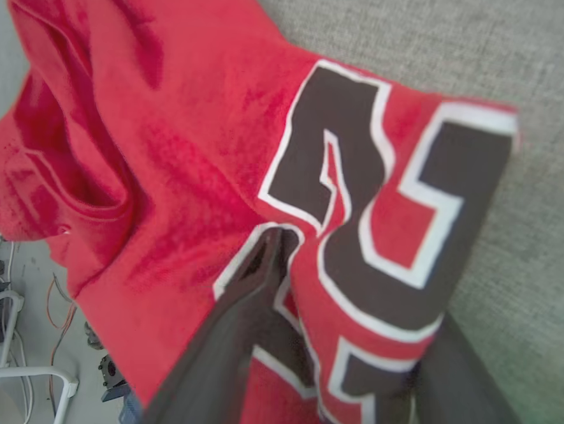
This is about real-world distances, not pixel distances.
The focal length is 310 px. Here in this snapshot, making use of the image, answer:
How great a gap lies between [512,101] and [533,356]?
5.2cm

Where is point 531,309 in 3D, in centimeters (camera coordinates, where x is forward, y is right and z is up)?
(5.7, 5.0, -2.0)

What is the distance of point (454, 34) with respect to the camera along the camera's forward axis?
6.3 cm

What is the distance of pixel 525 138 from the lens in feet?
0.184

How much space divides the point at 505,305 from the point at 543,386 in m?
0.018

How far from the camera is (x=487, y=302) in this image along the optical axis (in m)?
0.063

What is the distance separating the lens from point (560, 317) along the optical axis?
2.14 inches

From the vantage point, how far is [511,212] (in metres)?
0.058

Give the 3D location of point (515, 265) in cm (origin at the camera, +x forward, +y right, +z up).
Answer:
(5.9, 4.8, -1.1)

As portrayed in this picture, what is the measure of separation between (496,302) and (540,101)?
0.136ft

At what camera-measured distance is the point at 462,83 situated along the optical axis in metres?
0.063

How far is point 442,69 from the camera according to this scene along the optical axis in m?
0.065

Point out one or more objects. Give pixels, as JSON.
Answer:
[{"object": "garment", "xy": [166, 139]}]

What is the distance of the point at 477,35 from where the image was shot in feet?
0.196
